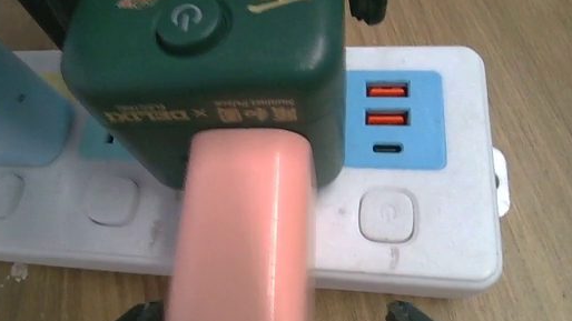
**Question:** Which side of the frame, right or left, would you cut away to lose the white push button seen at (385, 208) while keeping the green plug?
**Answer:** Right

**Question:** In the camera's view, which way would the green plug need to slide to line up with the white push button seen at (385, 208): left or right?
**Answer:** Right

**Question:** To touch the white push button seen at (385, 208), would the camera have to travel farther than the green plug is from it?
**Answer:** Yes

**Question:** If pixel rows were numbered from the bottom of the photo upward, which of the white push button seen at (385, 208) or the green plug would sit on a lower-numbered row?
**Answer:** The white push button

